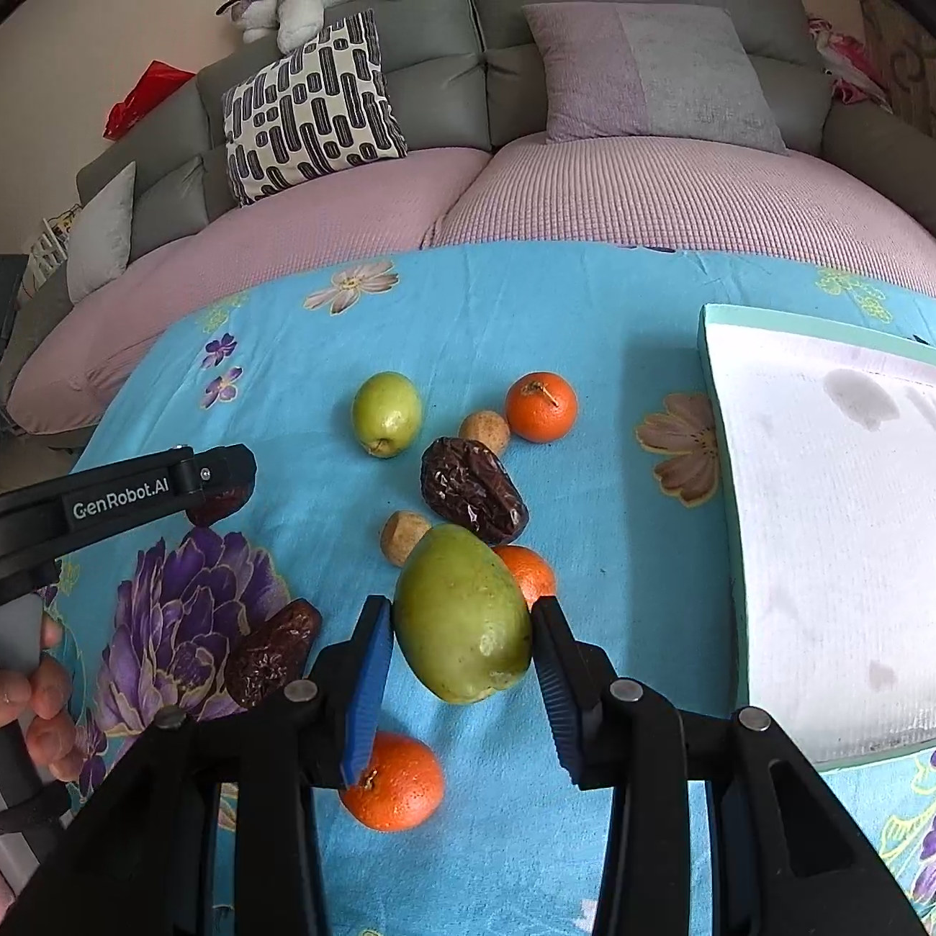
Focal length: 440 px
Moving at the same steady speed straight from the camera, which could the gripper reach first, the large dark date near (465, 482) or the green fruit near (461, 615)?
[a] the large dark date
[b] the green fruit
-> b
First claim: the green fruit near (461, 615) is nearer the camera than the large dark date near (465, 482). Second claim: the large dark date near (465, 482) is nearer the camera than the green fruit near (461, 615). Which is true, the second claim or the first claim?
[a] the first claim
[b] the second claim
-> a
